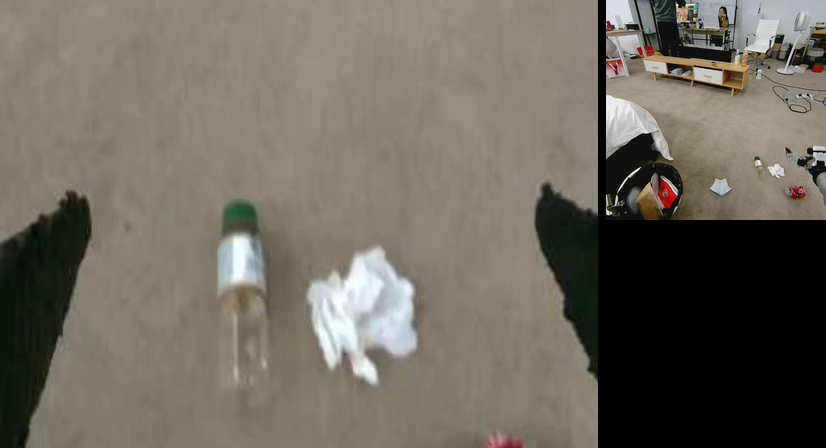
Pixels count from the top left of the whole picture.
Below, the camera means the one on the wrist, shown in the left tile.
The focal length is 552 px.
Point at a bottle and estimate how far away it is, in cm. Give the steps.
Pixel: (244, 306)
Edge pixels: (219, 300), (267, 299)
Size in pixels = √((267 − 219)² + (300 − 299)²) = 48 px
Actual size ≈ 5.0 cm
Distance from the camera = focal length × actual size ÷ size in pixels = 552 × 5.0 ÷ 48 = 57.5 cm
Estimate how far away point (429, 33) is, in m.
0.800
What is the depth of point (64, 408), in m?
0.557
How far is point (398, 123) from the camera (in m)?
0.724
